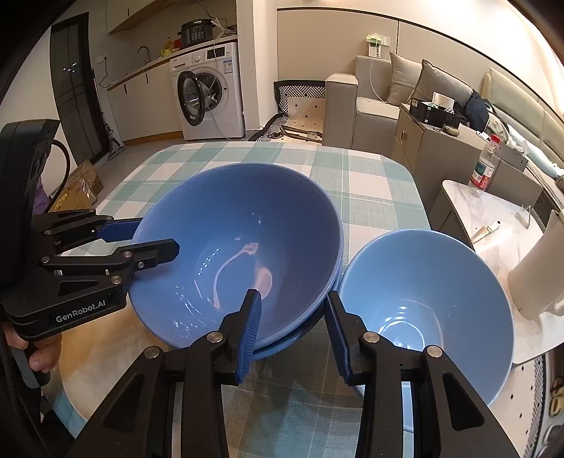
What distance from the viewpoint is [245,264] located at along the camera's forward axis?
209mm

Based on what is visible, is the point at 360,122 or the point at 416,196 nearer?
the point at 416,196

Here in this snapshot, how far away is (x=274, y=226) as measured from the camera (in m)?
0.208

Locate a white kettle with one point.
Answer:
(539,275)

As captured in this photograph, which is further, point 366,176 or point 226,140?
point 226,140

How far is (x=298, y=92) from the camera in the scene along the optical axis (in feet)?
5.393

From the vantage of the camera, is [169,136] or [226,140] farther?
[169,136]

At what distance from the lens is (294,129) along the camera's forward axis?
1692 millimetres

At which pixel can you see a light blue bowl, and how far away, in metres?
(423, 299), 0.185 metres

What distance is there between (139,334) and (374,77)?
1.989 meters

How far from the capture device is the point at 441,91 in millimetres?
880

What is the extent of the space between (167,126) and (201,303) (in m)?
2.262

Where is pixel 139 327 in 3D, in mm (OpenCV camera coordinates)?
(-177, 97, 190)

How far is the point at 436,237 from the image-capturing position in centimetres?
16.8

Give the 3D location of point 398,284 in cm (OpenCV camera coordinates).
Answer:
(10.1, 3.9, 18.7)

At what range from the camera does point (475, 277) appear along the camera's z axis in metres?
0.151

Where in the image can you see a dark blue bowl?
(240,217)

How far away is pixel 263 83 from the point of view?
53.29 inches

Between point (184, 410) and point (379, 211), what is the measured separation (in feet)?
1.111

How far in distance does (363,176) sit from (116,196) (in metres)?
0.557

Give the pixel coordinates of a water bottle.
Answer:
[486, 165]
